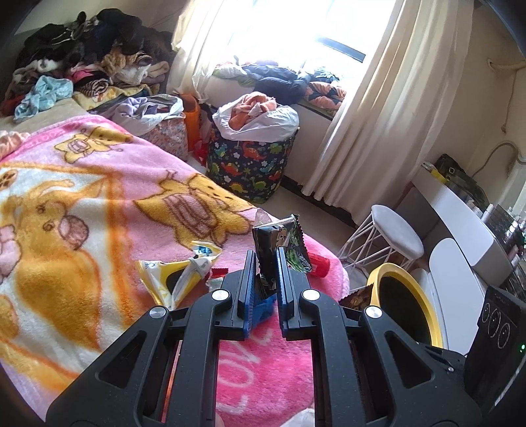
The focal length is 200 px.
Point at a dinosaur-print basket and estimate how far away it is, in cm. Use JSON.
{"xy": [247, 168], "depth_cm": 115.4}
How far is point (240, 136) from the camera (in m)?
1.025
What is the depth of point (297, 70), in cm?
134.8
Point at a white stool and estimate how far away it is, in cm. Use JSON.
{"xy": [384, 223], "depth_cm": 77.8}
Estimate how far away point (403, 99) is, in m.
0.925
